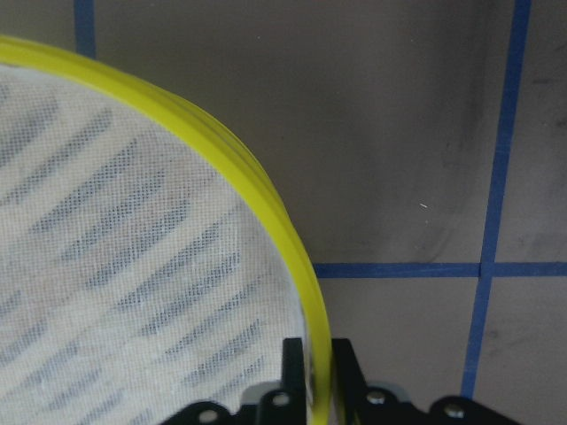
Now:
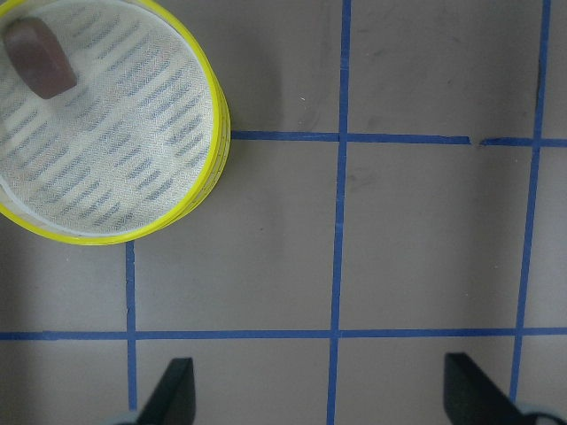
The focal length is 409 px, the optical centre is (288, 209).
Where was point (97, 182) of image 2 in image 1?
out of view
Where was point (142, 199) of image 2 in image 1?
out of view
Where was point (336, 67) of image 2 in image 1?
[488, 149]
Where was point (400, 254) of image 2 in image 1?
out of view
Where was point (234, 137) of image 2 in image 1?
hidden
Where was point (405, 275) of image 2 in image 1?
out of view
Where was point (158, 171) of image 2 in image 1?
out of view
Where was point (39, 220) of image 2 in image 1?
out of view
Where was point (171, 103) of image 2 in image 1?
[195, 298]
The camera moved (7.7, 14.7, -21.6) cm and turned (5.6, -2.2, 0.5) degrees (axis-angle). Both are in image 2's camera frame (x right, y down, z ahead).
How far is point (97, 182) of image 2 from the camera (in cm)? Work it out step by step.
In image 1: out of view, so can't triangulate
Depth ≈ 37.8 cm
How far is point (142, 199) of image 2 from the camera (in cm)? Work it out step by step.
In image 1: out of view, so can't triangulate
Depth ≈ 38.1 cm
